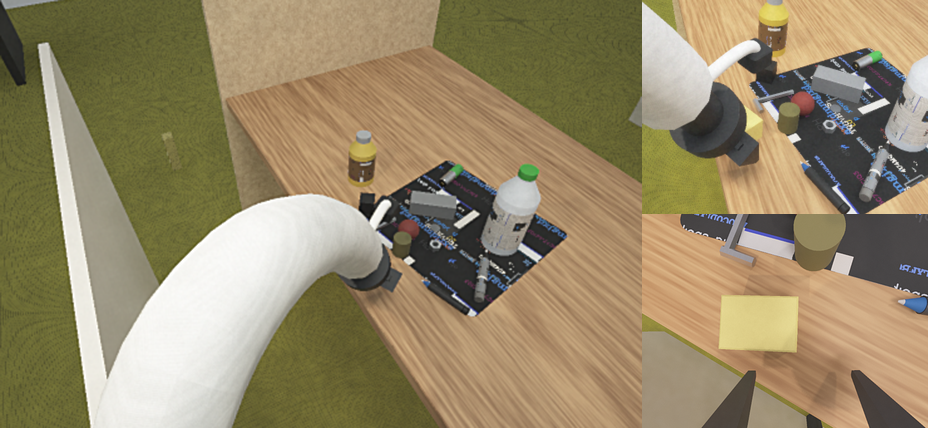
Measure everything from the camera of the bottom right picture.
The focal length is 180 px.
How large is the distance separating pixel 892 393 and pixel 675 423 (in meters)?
0.60

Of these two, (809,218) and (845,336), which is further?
(845,336)

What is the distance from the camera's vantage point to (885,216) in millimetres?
145

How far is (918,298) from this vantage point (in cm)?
13.1

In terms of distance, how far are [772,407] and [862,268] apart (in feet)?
2.98

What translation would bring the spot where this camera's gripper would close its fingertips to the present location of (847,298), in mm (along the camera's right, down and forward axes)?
(39, -54, 25)

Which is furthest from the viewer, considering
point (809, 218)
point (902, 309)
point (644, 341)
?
point (644, 341)

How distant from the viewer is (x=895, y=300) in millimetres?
142

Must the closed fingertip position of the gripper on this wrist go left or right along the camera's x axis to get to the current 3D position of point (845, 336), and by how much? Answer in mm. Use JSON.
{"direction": "right", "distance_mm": 37}

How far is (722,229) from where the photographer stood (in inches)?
6.13

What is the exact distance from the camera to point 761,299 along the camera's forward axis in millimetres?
111

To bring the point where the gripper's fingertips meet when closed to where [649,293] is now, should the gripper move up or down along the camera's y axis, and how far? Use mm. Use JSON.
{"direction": "up", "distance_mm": 60}

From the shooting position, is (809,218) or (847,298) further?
(847,298)

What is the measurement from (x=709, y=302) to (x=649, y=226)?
9.3 cm

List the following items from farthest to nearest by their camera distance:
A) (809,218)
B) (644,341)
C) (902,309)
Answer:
(644,341) > (902,309) > (809,218)

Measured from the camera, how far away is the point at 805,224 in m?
0.11

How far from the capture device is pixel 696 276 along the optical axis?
15.6 cm

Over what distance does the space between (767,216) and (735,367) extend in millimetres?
134

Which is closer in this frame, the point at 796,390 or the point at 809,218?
the point at 809,218

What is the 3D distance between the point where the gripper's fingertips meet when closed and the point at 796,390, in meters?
0.03

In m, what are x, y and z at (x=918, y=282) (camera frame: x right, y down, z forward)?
(0.107, -0.031, 0.141)

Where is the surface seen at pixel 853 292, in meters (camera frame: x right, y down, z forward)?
(0.057, -0.023, 0.145)

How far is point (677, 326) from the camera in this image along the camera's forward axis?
0.509ft

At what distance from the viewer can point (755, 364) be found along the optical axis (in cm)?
14.8

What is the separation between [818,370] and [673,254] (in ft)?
0.54

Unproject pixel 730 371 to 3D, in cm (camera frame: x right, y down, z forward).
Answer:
(-32.2, 30.1, 104.4)

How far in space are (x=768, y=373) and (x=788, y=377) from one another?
0.02 metres
